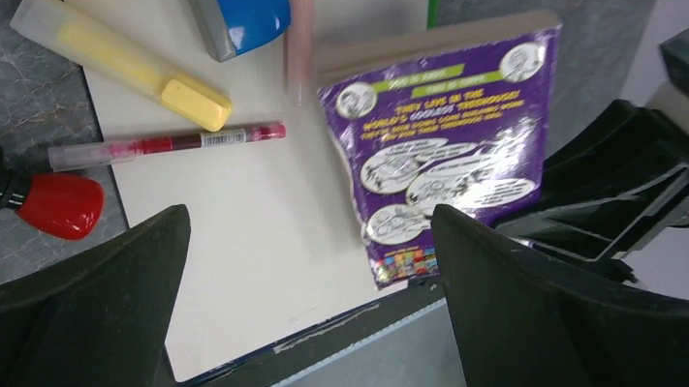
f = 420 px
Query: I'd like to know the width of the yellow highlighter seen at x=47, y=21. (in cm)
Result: About 2.3 cm
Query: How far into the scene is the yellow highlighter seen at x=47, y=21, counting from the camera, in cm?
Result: About 19.6 cm
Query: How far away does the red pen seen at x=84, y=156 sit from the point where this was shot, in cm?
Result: About 23.3 cm
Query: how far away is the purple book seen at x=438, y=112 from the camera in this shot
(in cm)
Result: About 24.5 cm
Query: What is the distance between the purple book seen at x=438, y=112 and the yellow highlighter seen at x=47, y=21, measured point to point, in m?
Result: About 0.208 m
